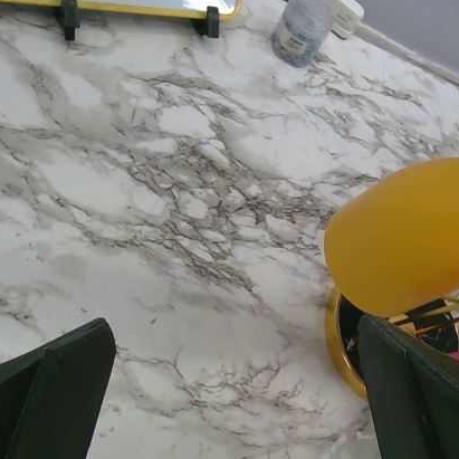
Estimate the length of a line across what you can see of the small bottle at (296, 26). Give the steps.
Actual span ~ 5.7 cm
Endpoints: (280, 18), (324, 40)
Span in pixels = sqrt((324 - 280)**2 + (40 - 18)**2) = 49 px
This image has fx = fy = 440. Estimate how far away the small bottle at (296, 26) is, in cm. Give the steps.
Depth = focal length * actual span / span in pixels = 440 * 5.7 / 49 = 51.2 cm
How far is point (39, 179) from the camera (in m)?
0.37
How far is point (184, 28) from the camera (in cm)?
48.7
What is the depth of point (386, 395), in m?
0.12
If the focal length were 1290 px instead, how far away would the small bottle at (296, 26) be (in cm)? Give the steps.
Depth = focal length * actual span / span in pixels = 1290 * 5.7 / 49 = 150.1 cm
